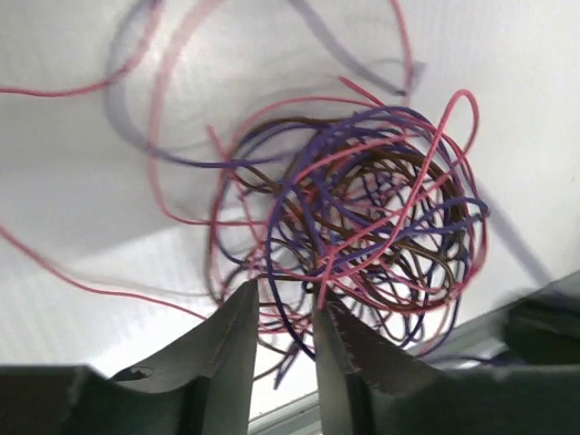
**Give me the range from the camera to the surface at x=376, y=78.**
19.2cm

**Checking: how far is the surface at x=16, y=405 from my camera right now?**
3.0cm

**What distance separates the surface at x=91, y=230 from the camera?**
16.1cm

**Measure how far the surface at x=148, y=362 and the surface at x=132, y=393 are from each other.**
4.3cm

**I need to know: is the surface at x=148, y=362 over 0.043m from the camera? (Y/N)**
Y

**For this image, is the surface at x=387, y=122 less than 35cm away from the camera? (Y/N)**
Y

